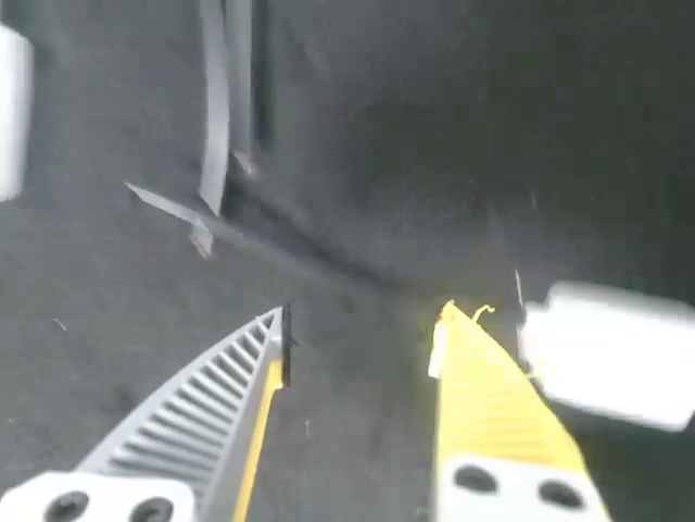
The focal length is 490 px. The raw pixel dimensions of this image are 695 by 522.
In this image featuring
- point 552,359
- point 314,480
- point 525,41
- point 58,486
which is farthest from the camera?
point 314,480

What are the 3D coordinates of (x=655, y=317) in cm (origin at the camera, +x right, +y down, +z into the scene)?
(10.3, 2.0, 15.9)

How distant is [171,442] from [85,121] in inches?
4.26

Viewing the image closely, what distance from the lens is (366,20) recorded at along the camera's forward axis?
0.14 meters

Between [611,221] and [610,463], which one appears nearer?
[611,221]

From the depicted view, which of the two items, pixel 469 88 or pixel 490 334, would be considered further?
pixel 490 334

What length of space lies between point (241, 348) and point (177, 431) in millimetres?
26

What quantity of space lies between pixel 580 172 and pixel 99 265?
0.15 m

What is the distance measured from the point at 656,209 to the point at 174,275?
154mm

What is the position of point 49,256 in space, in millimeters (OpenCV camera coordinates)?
(-94, 0, 163)

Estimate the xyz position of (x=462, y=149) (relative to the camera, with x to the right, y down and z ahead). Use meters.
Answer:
(0.038, -0.032, 0.149)

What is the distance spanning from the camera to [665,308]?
0.16 meters

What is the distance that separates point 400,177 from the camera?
0.499 ft

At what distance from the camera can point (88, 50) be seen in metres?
0.14

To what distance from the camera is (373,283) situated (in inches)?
6.39

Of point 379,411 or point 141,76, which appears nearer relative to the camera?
point 141,76

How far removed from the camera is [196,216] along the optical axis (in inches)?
6.20

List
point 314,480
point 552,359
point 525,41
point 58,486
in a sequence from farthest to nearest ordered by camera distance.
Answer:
point 314,480, point 552,359, point 525,41, point 58,486

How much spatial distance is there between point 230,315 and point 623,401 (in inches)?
5.33

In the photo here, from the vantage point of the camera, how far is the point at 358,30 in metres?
0.14

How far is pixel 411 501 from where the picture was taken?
18.9 centimetres

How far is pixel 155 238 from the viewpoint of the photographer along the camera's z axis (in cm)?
16.0

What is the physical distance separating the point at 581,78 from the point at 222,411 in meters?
0.13
